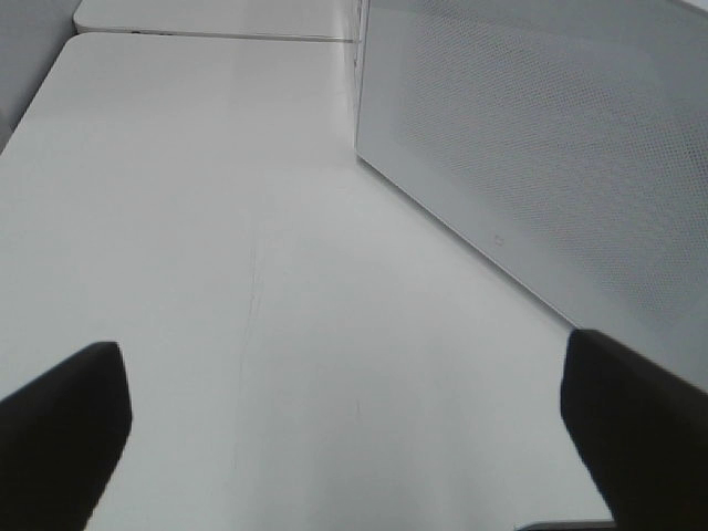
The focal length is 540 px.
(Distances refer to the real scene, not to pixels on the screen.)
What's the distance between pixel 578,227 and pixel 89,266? 38.4 cm
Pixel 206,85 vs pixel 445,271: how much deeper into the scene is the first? 17.0 cm
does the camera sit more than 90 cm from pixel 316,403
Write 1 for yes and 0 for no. 0
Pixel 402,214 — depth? 51.0 cm
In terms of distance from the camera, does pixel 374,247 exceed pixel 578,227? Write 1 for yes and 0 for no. 1
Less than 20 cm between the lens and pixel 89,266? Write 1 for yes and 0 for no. 0
